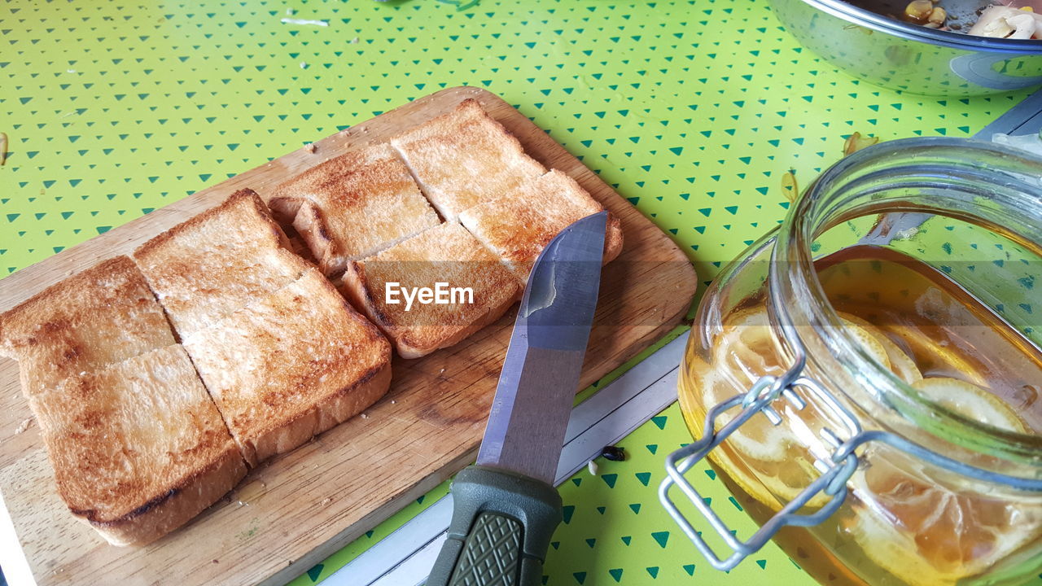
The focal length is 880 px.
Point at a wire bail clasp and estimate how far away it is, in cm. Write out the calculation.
Pixel: (788, 512)
Endpoints: (681, 529), (842, 406)
Size in pixels = sqrt((842 - 681)^2 + (529 - 406)^2) = 203 px
True size: about 5.5 cm
Depth = focal length * true size / size in pixels = 880 * 5.5 / 203 = 23.8 cm
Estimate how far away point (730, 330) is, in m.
0.299
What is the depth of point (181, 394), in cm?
34.0
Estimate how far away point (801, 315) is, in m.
0.256
